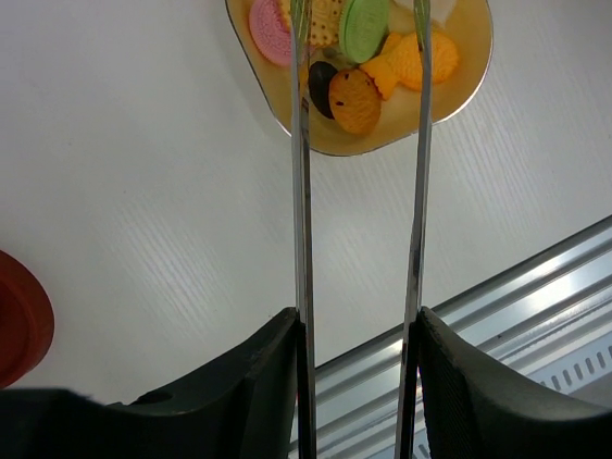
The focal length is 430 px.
Right now, the food @ [353, 97] is 170mm from the gripper tips.
Right now, the pink disc @ [269, 32] is 196mm from the gripper tips.
